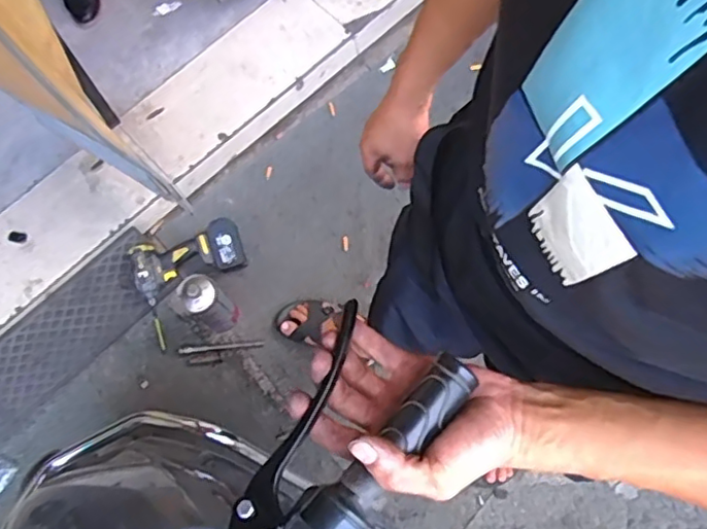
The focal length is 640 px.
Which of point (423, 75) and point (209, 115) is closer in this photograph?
point (423, 75)

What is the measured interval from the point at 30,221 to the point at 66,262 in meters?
0.16

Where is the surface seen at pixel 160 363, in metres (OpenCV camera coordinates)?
(-0.454, 0.234, 1.510)

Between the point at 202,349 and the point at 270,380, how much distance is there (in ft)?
0.59

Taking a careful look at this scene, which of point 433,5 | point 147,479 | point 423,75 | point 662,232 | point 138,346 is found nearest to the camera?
point 662,232

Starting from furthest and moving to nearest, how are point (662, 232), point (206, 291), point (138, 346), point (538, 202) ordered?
point (138, 346)
point (206, 291)
point (538, 202)
point (662, 232)

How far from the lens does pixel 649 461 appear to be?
39.0 centimetres

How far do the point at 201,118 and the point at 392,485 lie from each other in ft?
4.52

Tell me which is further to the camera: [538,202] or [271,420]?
[271,420]

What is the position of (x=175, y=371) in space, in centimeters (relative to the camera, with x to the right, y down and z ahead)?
(-41.5, 24.9, 150.0)

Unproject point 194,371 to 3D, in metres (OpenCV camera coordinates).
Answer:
(-0.370, 0.248, 1.495)

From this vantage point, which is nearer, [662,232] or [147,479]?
[662,232]

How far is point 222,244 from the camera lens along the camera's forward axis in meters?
1.51

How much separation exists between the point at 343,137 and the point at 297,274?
0.39m

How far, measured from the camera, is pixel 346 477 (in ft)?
1.36

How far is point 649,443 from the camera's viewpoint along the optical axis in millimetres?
393

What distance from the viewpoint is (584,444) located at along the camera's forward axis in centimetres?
40.8

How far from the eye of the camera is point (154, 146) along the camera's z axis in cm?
158.8

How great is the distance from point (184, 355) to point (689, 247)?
1.38m

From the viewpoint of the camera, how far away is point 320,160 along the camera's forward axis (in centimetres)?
164.5

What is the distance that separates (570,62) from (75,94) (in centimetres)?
128.9

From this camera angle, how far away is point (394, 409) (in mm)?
467

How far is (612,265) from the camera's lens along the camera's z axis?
0.30 meters
